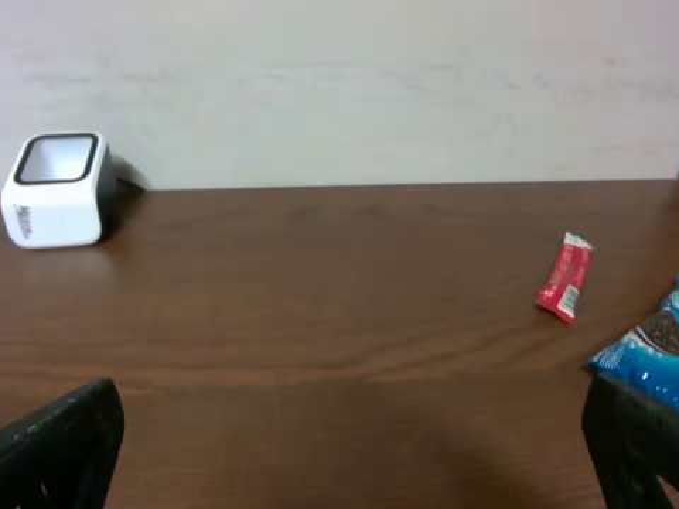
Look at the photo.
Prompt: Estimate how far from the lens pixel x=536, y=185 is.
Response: 63.3cm.

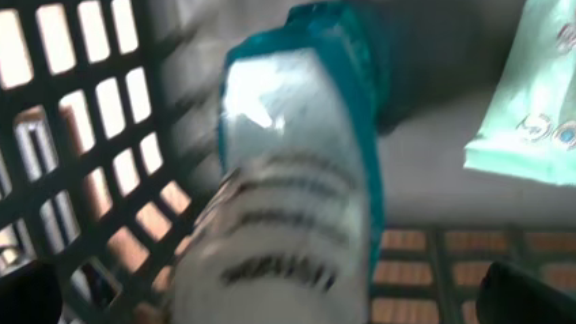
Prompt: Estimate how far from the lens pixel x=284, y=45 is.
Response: 9.8cm.

